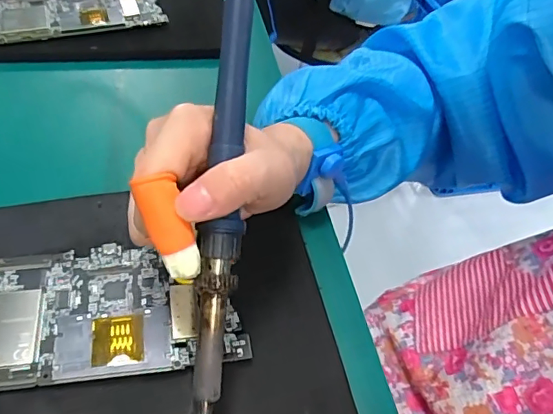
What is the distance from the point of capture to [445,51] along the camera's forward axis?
34.9 cm

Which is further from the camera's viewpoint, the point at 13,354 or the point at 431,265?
the point at 431,265

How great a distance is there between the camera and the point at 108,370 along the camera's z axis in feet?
0.75

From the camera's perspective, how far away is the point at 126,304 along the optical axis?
9.97 inches

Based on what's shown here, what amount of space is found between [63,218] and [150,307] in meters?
0.09

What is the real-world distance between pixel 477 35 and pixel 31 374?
0.34 metres

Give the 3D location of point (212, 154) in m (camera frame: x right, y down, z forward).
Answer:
(-0.030, -0.024, 0.218)

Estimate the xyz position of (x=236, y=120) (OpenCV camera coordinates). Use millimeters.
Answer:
(-19, -40, 220)

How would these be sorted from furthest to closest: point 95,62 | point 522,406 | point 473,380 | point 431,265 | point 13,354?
point 431,265, point 95,62, point 473,380, point 522,406, point 13,354

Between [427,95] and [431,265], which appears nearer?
[427,95]

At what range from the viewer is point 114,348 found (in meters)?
0.24

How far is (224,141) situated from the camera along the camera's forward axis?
8.48 inches

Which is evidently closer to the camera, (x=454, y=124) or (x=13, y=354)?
(x=13, y=354)

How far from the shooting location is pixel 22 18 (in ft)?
1.32

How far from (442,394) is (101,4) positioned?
16.72 inches

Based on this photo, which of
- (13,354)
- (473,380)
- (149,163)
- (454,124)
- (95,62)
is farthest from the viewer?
(95,62)

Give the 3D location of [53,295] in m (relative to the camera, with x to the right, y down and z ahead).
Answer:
(-0.120, 0.047, 0.250)

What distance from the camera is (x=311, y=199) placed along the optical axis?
0.31 m

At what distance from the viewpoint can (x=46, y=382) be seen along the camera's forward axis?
22.4cm

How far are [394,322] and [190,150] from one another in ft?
0.84

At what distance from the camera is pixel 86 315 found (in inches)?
9.63

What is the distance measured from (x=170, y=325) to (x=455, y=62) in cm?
25.5

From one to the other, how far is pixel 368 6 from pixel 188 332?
779 mm
